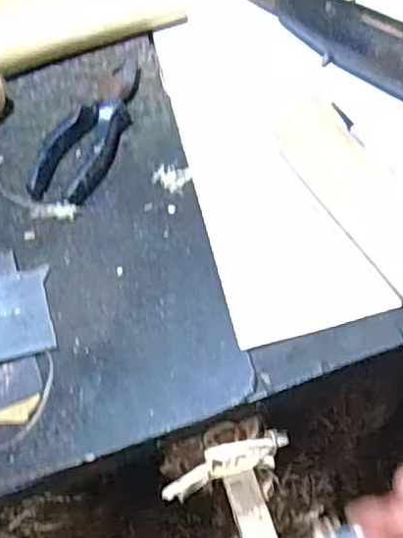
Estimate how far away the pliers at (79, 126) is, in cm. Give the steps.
Opposite edges: (137, 64), (68, 204)
Physical size parallel to the image plane ≈ 13.1 cm
Apparent size = √((137 - 68)² + (204 - 64)²) = 156 px
Focal length ≈ 600 px
Distance from the camera = focal length × physical size / apparent size = 600 × 13.1 / 156 = 50.4 cm
